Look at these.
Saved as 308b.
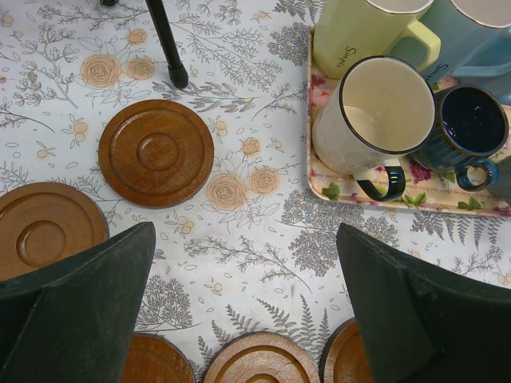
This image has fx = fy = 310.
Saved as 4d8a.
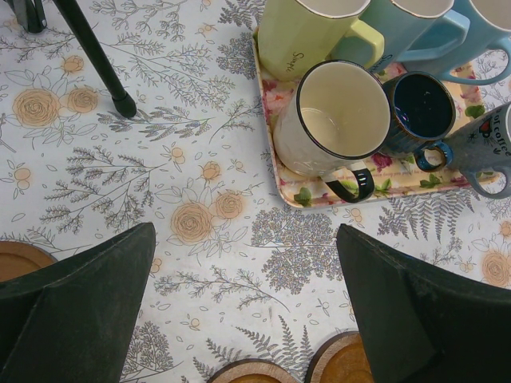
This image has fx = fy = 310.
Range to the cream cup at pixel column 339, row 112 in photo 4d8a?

roughly 31.8 centimetres

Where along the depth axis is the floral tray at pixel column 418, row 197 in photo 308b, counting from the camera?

roughly 34.5 centimetres

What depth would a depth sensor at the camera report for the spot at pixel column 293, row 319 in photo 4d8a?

roughly 30.9 centimetres

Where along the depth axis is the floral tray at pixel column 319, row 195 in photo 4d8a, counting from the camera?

roughly 33.7 centimetres

